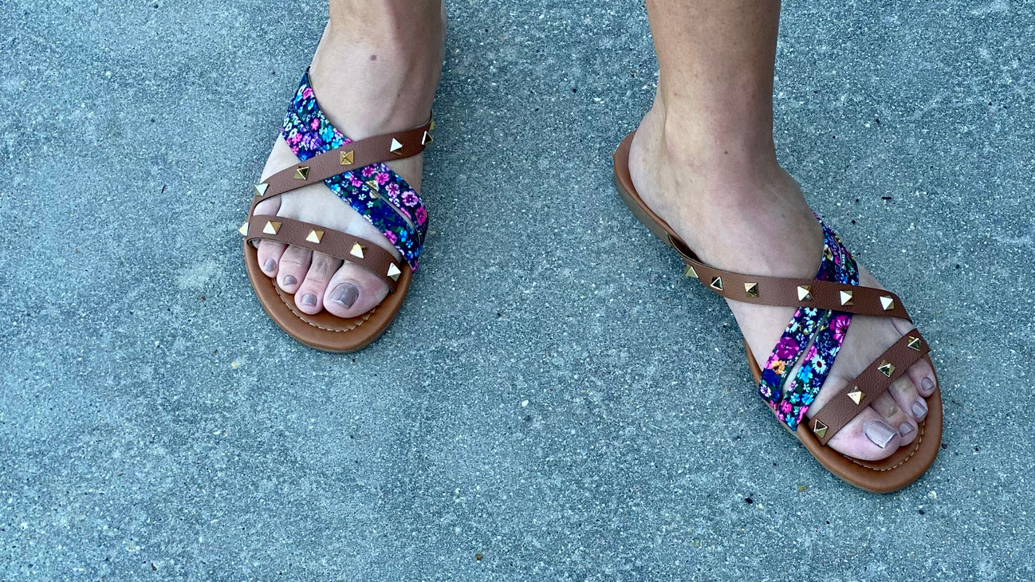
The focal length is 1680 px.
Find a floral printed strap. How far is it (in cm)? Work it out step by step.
Position in the image: (809, 340)
Opposite edges: (781, 421), (844, 248)
Span in the image = sqrt((844 - 781)^2 + (421 - 248)^2) = 184 px
Actual span ≈ 9.3 cm
Distance = focal length * actual span / span in the image = 1680 * 9.3 / 184 = 84.9 cm
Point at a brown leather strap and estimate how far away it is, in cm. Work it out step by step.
Position in the image: (790, 289)
Opposite edges: (685, 269), (906, 312)
Span in the image = sqrt((906 - 685)^2 + (312 - 269)^2) = 225 px
Actual span ≈ 11.5 cm
Distance = focal length * actual span / span in the image = 1680 * 11.5 / 225 = 85.9 cm
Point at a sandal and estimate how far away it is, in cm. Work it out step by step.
Position in the image: (816, 347)
Opposite edges: (623, 143), (926, 468)
Span in the image = sqrt((926 - 623)^2 + (468 - 143)^2) = 444 px
Actual span ≈ 22.7 cm
Distance = focal length * actual span / span in the image = 1680 * 22.7 / 444 = 85.9 cm
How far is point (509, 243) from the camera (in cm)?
93.1
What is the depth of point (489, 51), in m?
0.998
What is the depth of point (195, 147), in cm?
96.2
